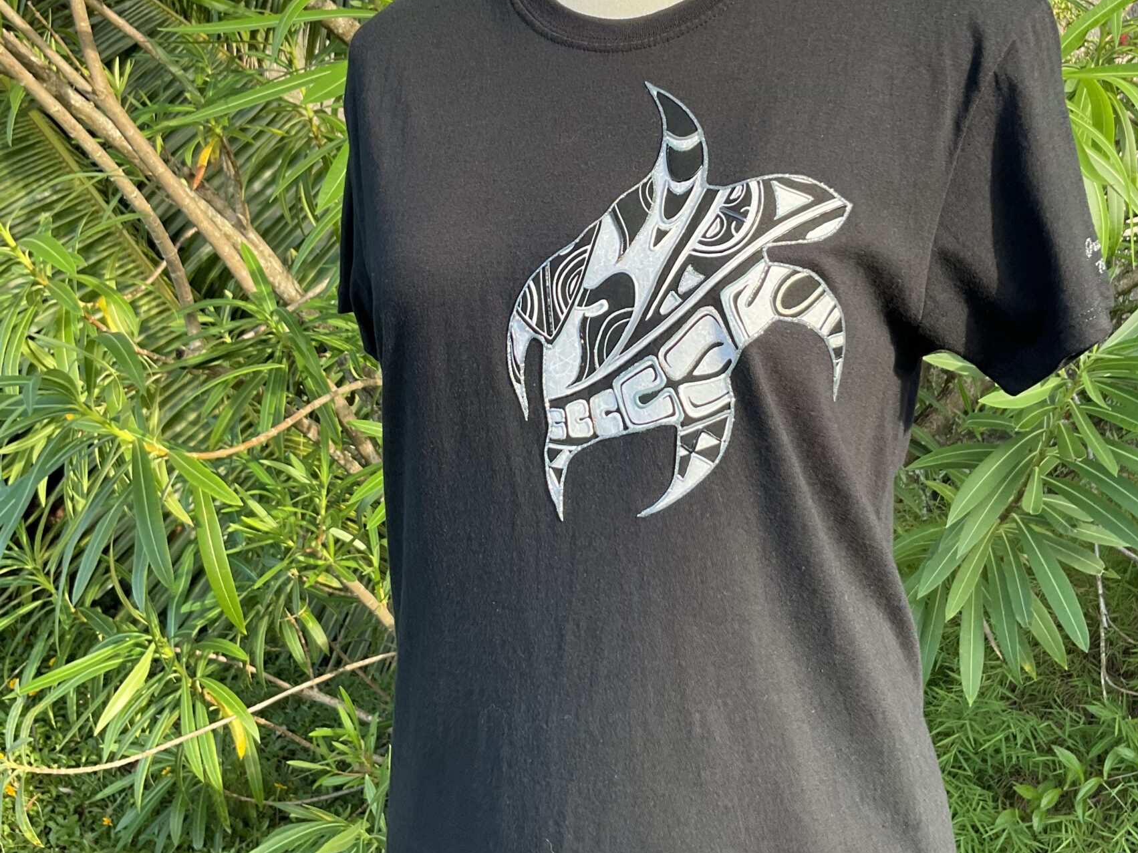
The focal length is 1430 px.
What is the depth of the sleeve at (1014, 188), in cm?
79.7
